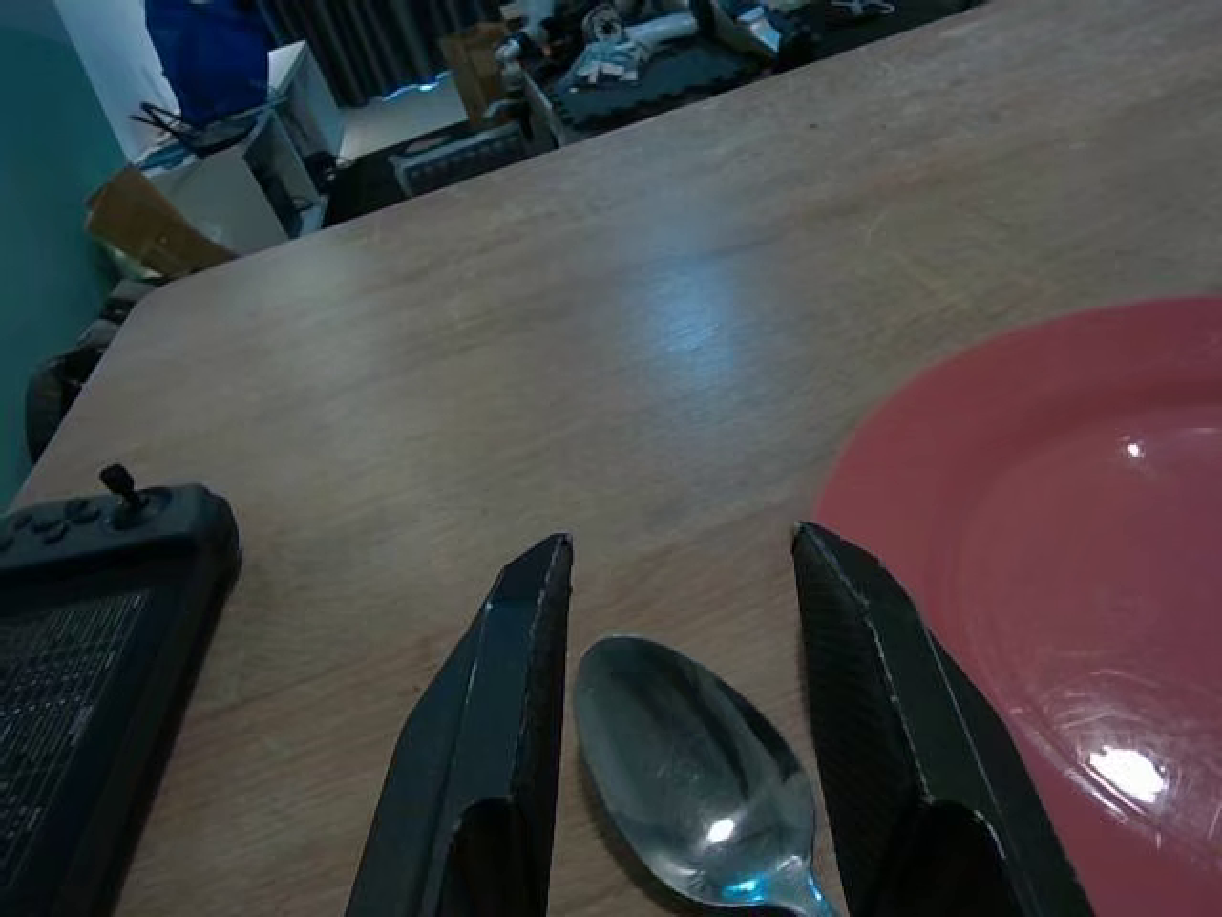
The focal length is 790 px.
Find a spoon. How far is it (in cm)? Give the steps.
Location: (697, 774)
Opposite edges: (629, 849), (776, 731)
Span in pixels = sqrt((776 - 629)^2 + (849 - 731)^2) = 189 px
True span: about 3.8 cm
Depth = focal length * true span / span in pixels = 790 * 3.8 / 189 = 15.9 cm
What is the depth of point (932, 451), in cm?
22.0
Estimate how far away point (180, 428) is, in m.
0.387
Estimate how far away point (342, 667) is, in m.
0.233
